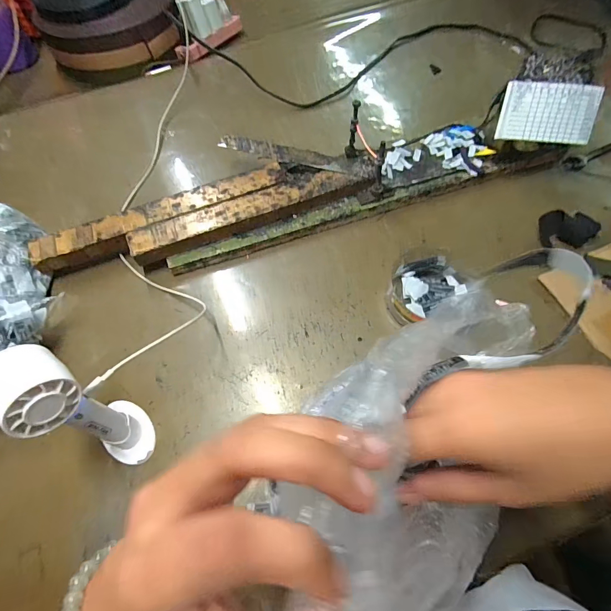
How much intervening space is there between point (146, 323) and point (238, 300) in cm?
11.5

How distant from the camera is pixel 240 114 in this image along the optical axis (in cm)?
59.6

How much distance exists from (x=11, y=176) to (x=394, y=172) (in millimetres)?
718

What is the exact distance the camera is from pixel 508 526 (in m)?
0.343

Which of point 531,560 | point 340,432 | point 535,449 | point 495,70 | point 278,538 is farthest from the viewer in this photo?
point 495,70

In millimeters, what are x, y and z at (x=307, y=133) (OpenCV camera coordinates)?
(4, -274, 576)

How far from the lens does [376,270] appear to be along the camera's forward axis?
449mm

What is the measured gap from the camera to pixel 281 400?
14.92 inches

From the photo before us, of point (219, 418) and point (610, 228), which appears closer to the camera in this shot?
point (219, 418)

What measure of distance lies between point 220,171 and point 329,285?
258 millimetres

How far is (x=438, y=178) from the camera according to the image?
0.496 metres

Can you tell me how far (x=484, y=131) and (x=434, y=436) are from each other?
0.514 metres

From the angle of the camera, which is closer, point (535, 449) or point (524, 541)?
point (535, 449)

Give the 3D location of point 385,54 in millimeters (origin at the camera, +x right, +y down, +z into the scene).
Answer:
(148, -464, 668)

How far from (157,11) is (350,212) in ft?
1.702

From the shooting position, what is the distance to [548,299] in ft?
1.390

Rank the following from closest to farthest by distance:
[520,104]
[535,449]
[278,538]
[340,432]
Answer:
[278,538]
[340,432]
[535,449]
[520,104]

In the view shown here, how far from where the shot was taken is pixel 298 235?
1.552 feet

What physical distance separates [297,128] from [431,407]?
534 millimetres

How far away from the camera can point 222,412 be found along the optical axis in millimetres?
378

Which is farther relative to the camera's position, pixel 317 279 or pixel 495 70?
pixel 495 70

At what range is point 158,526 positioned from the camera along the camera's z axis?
11.3 cm

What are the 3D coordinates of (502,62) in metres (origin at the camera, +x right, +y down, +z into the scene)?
(0.344, -0.425, 0.633)
